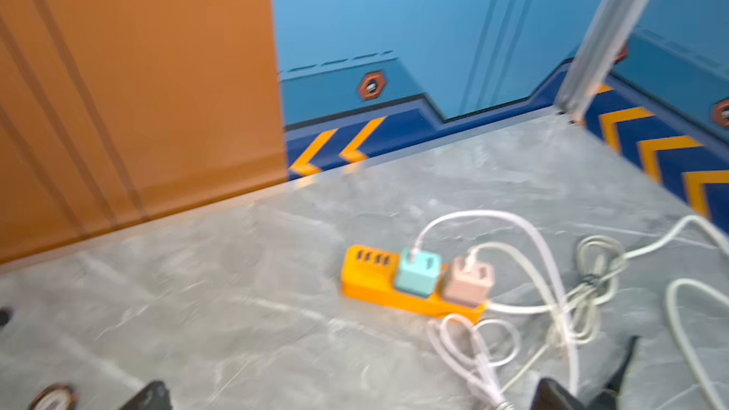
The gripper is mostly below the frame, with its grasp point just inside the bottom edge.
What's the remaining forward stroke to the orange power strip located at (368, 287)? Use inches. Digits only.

10.1

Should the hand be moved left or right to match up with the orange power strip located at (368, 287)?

right

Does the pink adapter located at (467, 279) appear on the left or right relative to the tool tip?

right

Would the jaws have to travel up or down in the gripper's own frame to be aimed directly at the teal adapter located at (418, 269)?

down

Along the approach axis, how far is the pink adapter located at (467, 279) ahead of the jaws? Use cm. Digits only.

22.4

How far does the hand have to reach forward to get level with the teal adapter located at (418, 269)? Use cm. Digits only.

23.5

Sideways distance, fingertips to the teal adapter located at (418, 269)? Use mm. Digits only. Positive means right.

+64

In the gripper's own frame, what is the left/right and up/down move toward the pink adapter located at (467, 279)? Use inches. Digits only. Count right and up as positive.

(+4.4, -5.9)

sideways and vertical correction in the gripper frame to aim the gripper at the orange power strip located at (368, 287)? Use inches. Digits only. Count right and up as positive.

(+0.6, -7.3)

